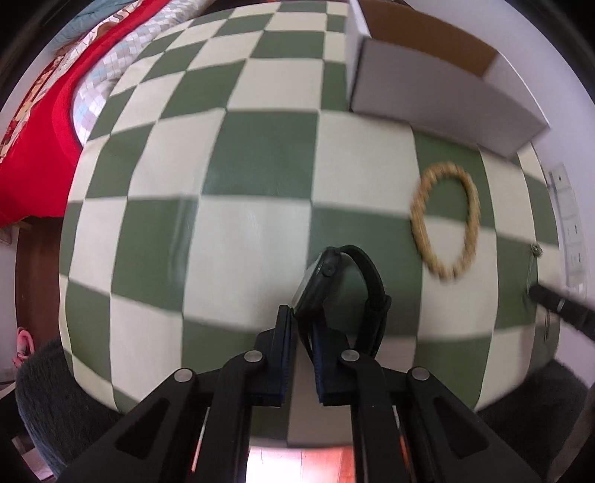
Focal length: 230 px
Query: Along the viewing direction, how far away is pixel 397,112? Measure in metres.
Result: approx. 0.140 metres
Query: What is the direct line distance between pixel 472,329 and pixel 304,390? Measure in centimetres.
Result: approx. 12.5 centimetres
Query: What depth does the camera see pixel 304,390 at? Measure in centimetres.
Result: approx. 12.0 centimetres
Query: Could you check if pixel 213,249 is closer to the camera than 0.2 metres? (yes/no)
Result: yes
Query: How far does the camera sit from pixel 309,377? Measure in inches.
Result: approx. 4.8 inches
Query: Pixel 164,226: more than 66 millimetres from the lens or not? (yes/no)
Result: yes
